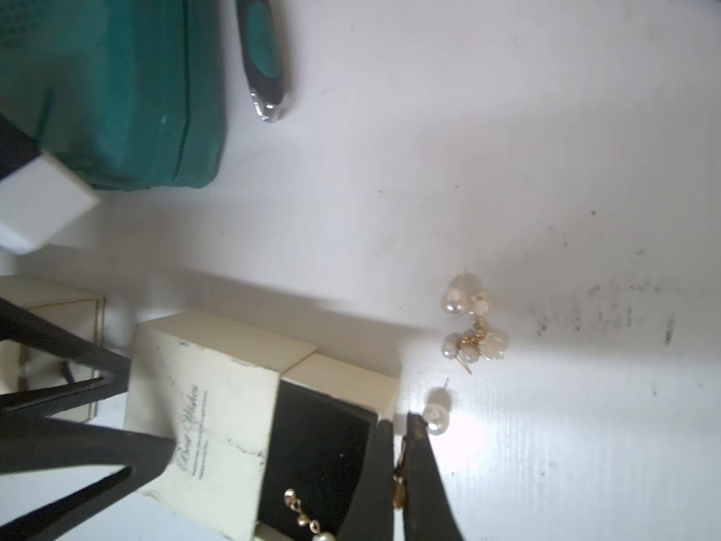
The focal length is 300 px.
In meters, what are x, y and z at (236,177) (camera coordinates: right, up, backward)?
(-0.068, 0.048, -0.176)

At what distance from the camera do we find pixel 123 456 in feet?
0.431

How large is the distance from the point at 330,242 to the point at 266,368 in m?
0.064

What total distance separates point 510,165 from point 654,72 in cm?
6.6

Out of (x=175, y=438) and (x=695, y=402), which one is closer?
(x=695, y=402)

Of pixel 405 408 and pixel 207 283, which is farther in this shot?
pixel 207 283

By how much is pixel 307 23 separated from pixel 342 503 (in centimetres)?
21.2

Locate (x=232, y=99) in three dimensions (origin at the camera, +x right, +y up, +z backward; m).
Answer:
(-0.070, 0.089, -0.175)

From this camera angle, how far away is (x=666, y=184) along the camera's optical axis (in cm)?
11.5

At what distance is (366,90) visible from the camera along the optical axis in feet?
0.497

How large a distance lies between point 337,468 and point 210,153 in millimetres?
156

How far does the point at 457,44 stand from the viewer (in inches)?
5.42

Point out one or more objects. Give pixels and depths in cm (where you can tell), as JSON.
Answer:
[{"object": "desk", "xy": [611, 186], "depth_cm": 12.1}, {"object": "pearl stud", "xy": [437, 411], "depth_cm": 14.4}, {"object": "gold earring", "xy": [399, 472]}, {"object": "black-lined drawer", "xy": [315, 445], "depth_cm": 13.0}]

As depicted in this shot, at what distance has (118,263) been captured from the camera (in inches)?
8.12

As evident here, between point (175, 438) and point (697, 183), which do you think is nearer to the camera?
point (697, 183)

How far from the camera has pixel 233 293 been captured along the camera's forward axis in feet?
0.595

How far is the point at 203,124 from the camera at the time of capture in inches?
6.33

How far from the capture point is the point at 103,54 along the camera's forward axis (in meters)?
0.133
